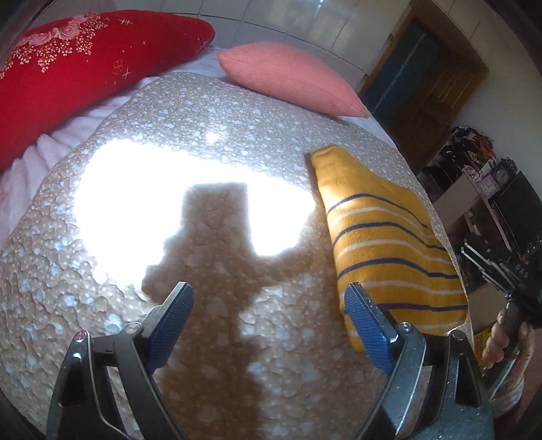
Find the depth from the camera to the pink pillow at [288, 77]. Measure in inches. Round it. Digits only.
16

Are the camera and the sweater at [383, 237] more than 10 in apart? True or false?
false

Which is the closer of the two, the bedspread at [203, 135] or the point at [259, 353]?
point at [259, 353]

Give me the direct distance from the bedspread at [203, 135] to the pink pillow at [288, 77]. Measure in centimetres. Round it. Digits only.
28

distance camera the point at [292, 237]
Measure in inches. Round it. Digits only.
10

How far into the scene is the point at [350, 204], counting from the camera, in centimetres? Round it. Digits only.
23

